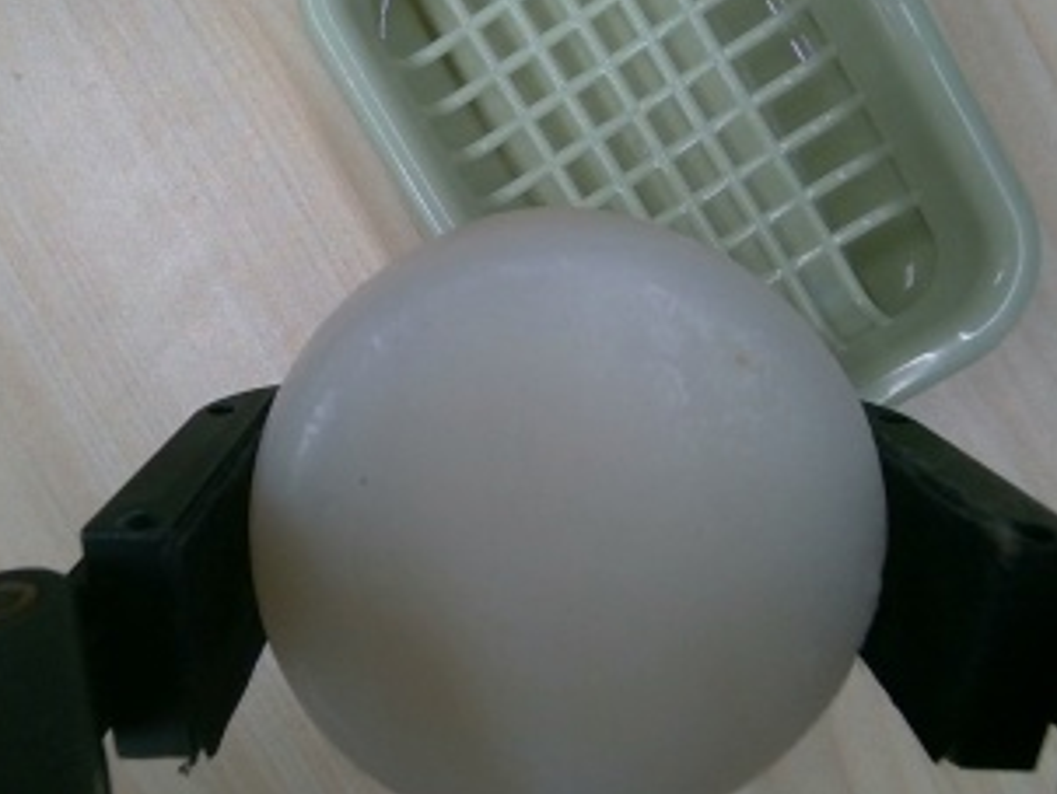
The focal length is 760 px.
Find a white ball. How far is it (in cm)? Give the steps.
Location: (568, 508)
Edge pixels: (253, 503), (880, 503)
Size in pixels = 880 − 253 = 627 px
Real size ≈ 6.3 cm
Distance = focal length × real size ÷ size in pixels = 760 × 6.3 ÷ 627 = 7.6 cm
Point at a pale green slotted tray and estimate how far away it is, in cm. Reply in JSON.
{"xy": [719, 96], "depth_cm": 13.9}
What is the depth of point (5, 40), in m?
0.161
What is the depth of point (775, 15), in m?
0.134
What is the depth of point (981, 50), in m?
0.146
